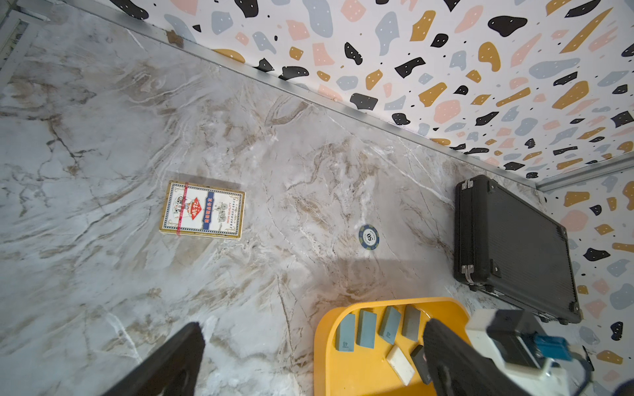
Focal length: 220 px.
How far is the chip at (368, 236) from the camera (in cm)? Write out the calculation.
Physical size ≈ 4.0 cm
Opposite edges: (364, 225), (373, 249)
Apparent size = sqrt((373 - 364)^2 + (249 - 225)^2) = 26 px
Depth = focal length * physical size / apparent size = 220 * 4.0 / 26 = 33.8 cm
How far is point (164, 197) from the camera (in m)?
0.273
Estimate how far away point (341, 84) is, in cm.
41.7
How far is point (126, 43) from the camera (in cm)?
30.2
